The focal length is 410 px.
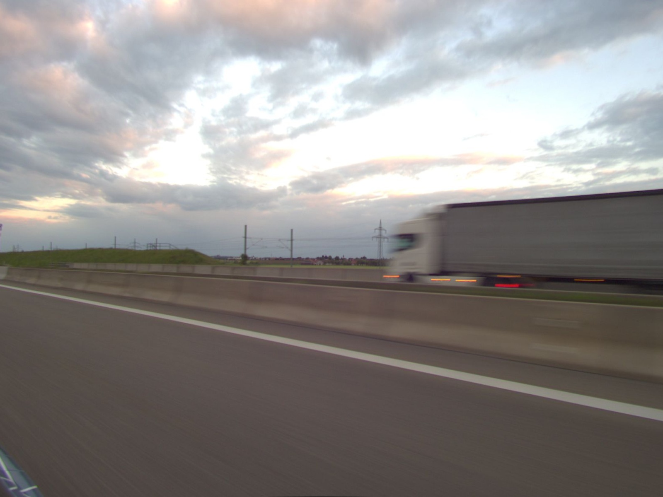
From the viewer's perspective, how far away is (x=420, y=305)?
672 centimetres

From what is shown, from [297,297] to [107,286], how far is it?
9859mm

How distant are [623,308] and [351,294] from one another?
13.5 ft

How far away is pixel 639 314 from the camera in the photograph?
4941 mm

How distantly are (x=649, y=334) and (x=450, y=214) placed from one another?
602 inches

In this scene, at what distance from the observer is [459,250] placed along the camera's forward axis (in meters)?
18.6

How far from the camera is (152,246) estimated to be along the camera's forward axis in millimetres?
73093

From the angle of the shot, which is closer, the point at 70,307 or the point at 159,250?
the point at 70,307

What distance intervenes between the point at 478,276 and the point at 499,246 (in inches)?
71.2

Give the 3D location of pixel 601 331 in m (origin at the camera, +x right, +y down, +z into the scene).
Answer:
(3.30, 0.99, 5.13)

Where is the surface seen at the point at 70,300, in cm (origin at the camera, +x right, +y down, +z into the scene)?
(-850, 164, 1330)

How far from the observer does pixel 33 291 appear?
17.3 m

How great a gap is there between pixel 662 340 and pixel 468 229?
14.0 meters

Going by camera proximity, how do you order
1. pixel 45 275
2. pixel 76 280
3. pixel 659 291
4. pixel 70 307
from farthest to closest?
pixel 45 275 → pixel 76 280 → pixel 70 307 → pixel 659 291

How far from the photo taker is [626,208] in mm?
14775

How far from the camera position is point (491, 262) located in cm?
1762

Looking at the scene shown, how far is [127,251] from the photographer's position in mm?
71550

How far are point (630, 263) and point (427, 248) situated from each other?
25.6 feet

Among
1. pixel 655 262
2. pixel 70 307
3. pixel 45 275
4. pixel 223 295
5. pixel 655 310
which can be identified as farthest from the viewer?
pixel 45 275

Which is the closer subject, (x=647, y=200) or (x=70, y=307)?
(x=70, y=307)

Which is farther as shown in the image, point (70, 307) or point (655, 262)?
point (655, 262)

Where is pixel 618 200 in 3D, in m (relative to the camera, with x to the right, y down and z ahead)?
(10.20, -1.66, 14.93)

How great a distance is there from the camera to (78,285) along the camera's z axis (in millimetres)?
16881
